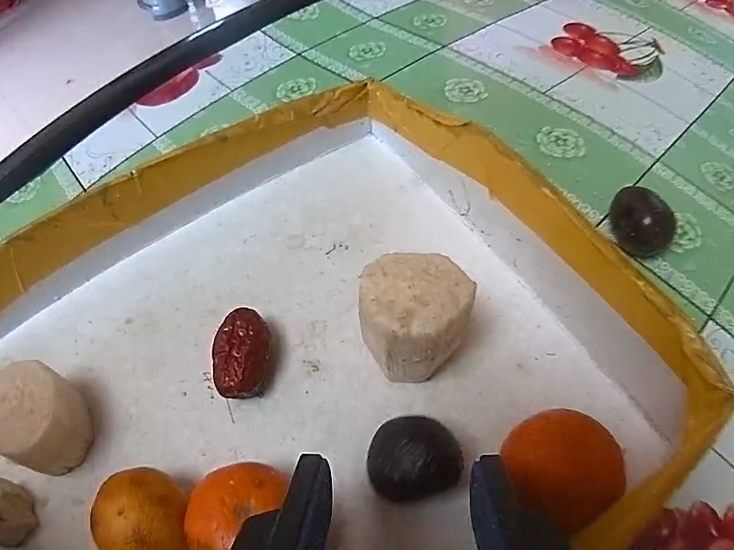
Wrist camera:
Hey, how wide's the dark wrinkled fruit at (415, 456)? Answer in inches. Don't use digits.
one inch
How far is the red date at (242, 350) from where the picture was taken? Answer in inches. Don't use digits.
six inches
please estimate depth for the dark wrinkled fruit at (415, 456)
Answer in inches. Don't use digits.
five inches
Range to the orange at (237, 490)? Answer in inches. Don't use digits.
five inches
